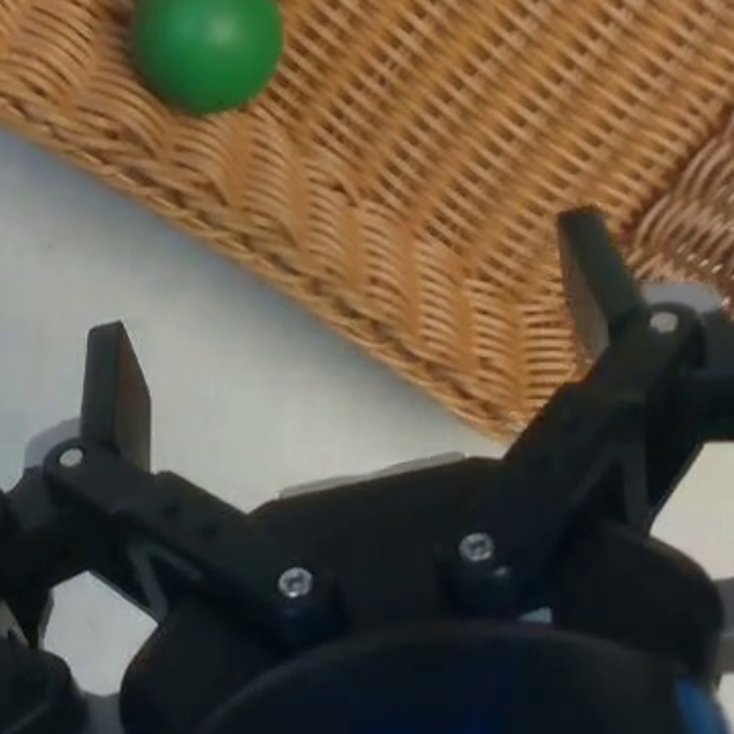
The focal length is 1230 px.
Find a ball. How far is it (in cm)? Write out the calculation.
Position in the image: (207, 35)
Edge pixels: (130, 37), (282, 37)
Apparent span = 282 - 130 = 152 px
Actual span ≈ 4.4 cm
Distance from the camera = focal length × actual span / apparent span = 1230 × 4.4 / 152 = 35.6 cm
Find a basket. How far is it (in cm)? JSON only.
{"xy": [430, 222], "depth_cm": 41.7}
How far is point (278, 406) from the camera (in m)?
0.46
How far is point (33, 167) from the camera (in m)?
0.41
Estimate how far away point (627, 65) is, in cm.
39.6
